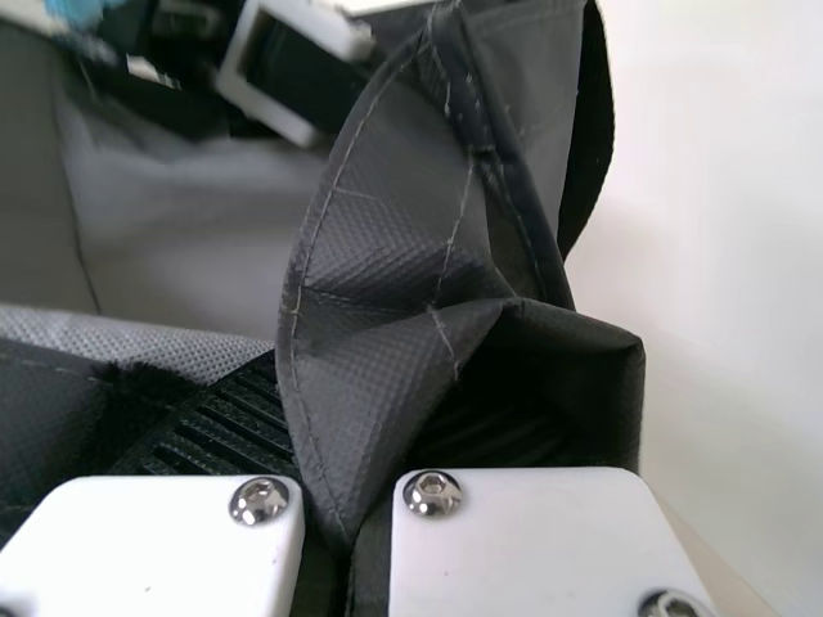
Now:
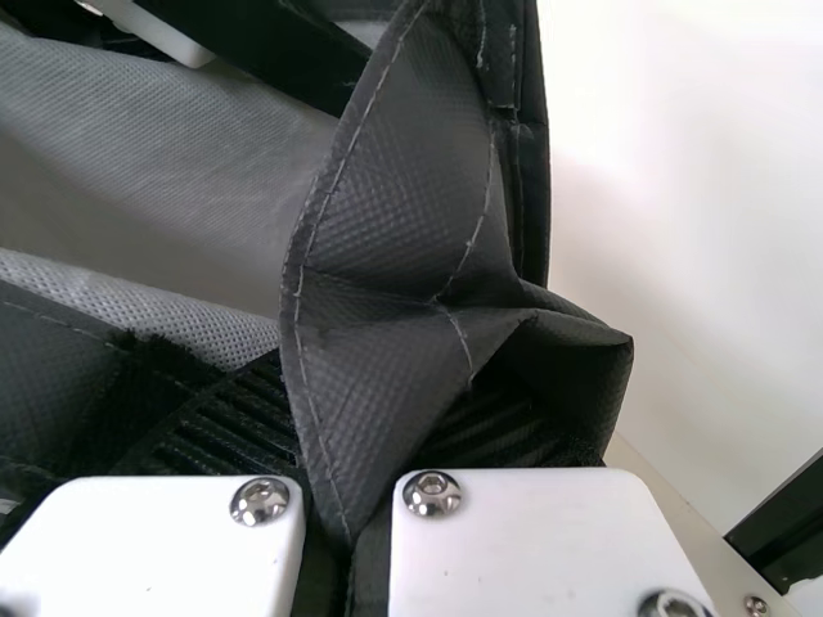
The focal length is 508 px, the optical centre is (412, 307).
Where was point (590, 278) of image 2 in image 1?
[663, 372]
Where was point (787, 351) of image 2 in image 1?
out of view
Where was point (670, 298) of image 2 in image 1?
[752, 403]
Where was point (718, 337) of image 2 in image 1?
[804, 445]
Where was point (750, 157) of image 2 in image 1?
out of view
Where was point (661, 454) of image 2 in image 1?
[735, 547]
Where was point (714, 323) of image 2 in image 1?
[800, 432]
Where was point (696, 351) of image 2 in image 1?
[779, 455]
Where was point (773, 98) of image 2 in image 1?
out of view
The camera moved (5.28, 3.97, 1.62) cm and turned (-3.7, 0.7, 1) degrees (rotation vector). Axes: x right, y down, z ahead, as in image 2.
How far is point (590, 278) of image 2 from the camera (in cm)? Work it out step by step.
Same point in image 1: (663, 372)
Lens distortion: small
With the camera's turn undone = (663, 372) rotated by (3.7, -0.7, -1) degrees = (655, 334)
Parallax in x = 655 - 590 = 65 px
Pixels from centre = 655 - 412 = 243 px
Depth = (focal length * move right - pixels from centre * move ahead) / parallax = (508 * 5.28 - 243 * 1.62) / 65 = (2682.24 - 393.66) / 65 = 2288.58 / 65 = 35.2 cm
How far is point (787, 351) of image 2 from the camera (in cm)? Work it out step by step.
Same point in image 1: out of view, so can't triangulate
Estimated depth ~ 24.3 cm
